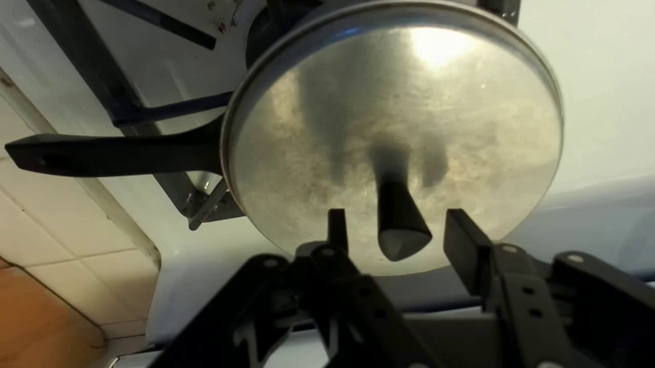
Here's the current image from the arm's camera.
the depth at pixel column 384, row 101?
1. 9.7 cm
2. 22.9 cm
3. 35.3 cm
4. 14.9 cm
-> 4
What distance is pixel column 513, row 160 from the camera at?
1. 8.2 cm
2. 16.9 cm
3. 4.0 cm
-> 2
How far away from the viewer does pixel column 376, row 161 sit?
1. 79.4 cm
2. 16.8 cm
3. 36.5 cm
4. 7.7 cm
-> 2
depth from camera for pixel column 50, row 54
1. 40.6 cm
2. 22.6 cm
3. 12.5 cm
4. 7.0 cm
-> 2
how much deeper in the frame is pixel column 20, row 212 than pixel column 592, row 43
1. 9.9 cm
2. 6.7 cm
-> 2
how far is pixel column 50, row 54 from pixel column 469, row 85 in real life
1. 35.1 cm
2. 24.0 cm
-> 2
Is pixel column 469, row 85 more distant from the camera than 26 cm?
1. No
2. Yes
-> 1
